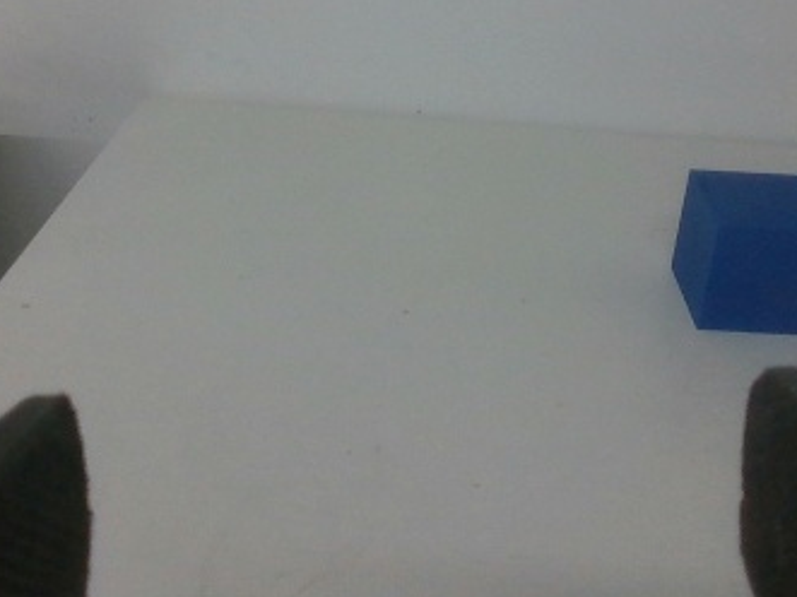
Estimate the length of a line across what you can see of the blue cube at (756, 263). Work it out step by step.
Real size ~ 7.1 cm
Edge pixels: (753, 332), (762, 173)
Size in the image = sqrt((762 - 753)**2 + (332 - 173)**2) = 159 px
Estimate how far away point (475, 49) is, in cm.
63.9
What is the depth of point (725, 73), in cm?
63.0
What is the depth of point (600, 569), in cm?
34.3
